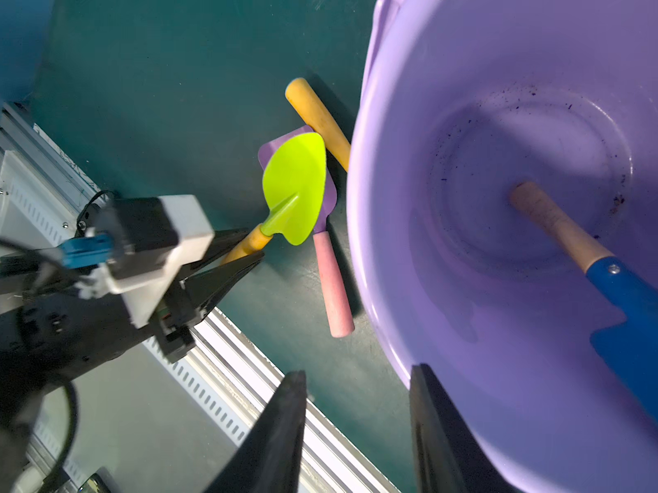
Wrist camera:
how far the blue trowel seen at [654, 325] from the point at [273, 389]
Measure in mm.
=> About 362 mm
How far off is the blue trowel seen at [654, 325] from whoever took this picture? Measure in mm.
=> About 120 mm
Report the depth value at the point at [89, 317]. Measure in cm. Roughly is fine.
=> About 18 cm
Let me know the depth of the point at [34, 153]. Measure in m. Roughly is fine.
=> About 0.45 m
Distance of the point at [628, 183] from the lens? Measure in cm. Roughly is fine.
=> About 20 cm
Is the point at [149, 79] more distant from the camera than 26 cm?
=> Yes
